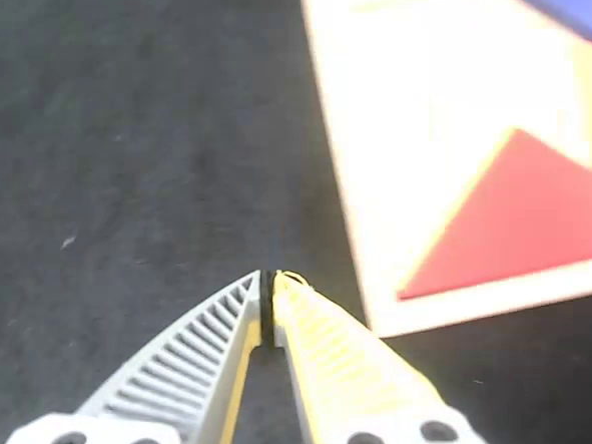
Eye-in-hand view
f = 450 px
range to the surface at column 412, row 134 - 15.9cm
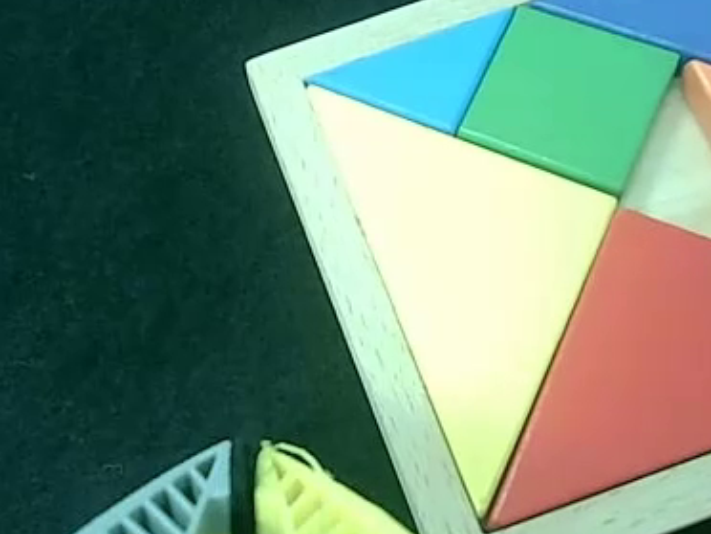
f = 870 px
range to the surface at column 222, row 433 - 16.5cm
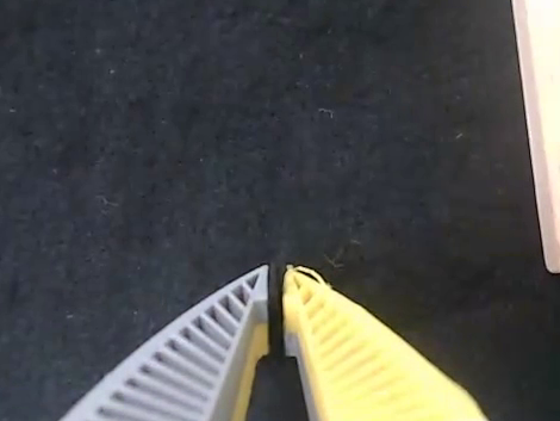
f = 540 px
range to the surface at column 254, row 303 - 11.7cm
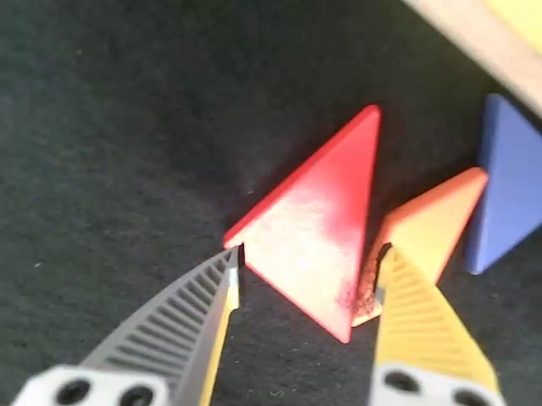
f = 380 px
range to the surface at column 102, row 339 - 16.7cm
